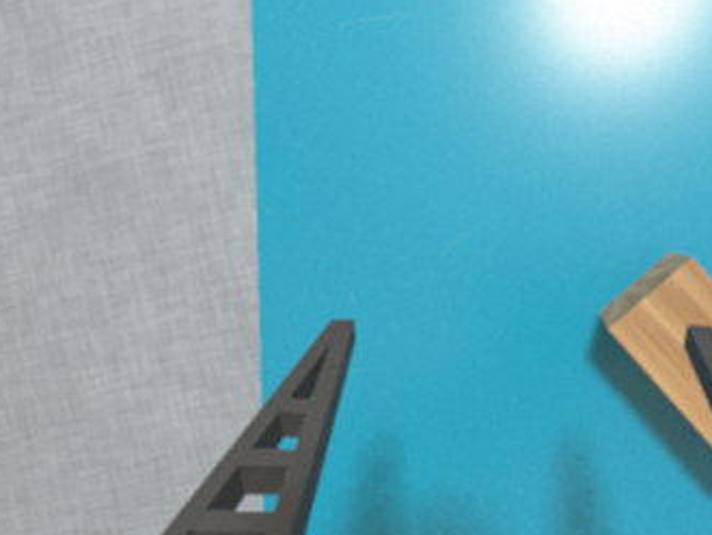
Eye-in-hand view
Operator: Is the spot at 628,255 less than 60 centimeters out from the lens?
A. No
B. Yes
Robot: B
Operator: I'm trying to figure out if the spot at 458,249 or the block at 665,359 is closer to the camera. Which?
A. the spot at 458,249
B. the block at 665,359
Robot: B
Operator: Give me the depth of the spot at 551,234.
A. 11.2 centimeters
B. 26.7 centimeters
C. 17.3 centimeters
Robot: B
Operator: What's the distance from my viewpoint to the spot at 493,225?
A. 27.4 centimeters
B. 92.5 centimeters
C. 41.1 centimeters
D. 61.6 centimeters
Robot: A
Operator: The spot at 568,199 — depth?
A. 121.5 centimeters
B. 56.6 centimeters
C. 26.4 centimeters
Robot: C
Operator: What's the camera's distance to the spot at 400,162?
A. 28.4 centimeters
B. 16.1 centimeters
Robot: A
